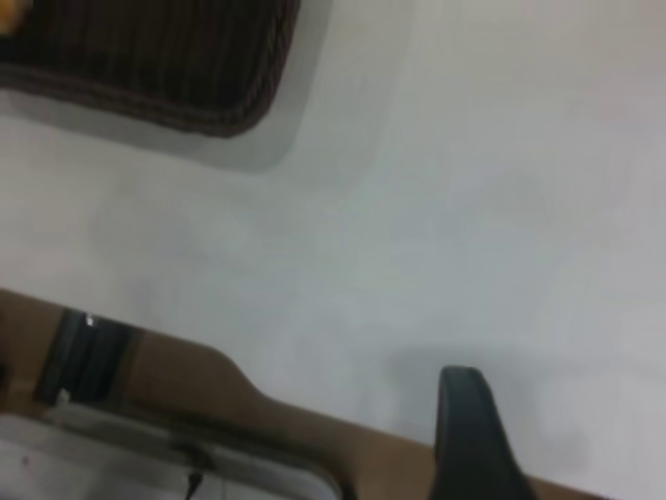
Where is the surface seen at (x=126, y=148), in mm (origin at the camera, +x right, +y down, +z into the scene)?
(-164, -87, 520)

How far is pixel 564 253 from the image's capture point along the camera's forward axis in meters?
0.49

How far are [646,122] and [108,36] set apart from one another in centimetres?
43.1

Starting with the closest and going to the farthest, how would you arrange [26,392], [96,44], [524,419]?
1. [524,419]
2. [96,44]
3. [26,392]

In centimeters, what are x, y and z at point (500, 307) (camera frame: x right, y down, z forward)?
(13.2, 4.0, 48.4)

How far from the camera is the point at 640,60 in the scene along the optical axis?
49.7 cm

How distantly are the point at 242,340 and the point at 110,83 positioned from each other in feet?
0.69

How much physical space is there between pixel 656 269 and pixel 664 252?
14 mm

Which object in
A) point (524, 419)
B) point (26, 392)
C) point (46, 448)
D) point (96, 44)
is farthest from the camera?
point (26, 392)

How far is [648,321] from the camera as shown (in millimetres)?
476

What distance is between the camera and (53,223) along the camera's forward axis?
1.699ft

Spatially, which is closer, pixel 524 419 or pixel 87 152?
pixel 524 419

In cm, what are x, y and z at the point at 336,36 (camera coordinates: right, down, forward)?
(0.8, -17.7, 51.7)

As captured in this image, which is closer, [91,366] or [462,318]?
[462,318]

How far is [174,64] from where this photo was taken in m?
0.51

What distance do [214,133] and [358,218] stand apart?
13.7 cm

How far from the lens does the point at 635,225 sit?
1.589ft

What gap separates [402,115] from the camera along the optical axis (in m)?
0.51

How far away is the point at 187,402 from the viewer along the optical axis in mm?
1469

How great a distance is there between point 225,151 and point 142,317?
0.486 feet

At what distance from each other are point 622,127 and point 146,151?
37.6 cm

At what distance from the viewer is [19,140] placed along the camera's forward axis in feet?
1.73

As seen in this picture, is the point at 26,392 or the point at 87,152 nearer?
the point at 87,152
